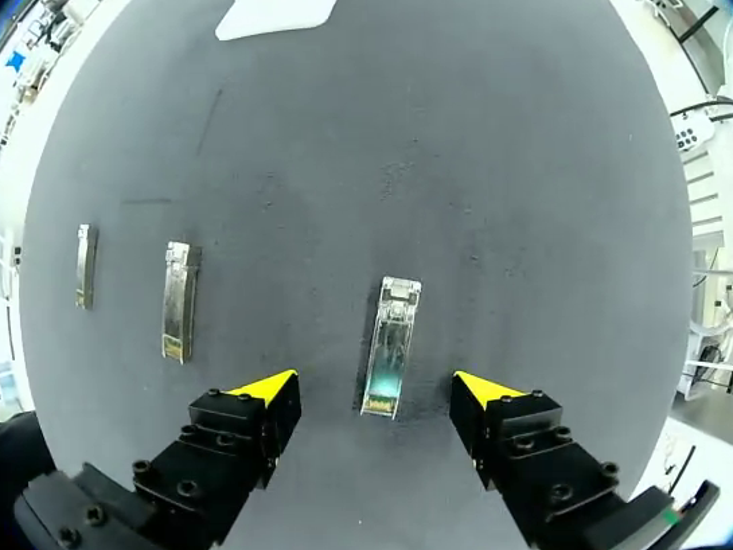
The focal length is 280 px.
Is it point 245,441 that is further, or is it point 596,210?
point 596,210

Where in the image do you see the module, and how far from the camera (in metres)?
[392, 346], 0.111 metres

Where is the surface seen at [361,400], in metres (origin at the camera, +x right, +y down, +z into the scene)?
(-0.003, 0.053, 0.112)

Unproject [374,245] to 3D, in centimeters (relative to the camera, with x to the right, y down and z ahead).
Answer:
(0.3, -1.2, 11.4)

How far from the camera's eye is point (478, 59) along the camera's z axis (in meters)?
0.11

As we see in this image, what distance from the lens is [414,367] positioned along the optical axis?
0.362ft

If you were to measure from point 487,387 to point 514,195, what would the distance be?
0.270 feet

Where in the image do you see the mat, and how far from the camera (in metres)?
(515, 184), 0.110 metres

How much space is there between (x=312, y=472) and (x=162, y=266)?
0.13 meters

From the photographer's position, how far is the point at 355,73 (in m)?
0.12

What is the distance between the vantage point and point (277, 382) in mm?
94

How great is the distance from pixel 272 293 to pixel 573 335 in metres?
0.14

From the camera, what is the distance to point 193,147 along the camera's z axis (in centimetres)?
12.2

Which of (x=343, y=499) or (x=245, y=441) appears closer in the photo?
(x=245, y=441)

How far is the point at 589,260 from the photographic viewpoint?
0.348ft

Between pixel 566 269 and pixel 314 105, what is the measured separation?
14.3 centimetres

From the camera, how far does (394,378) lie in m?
0.11

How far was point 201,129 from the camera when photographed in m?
0.12
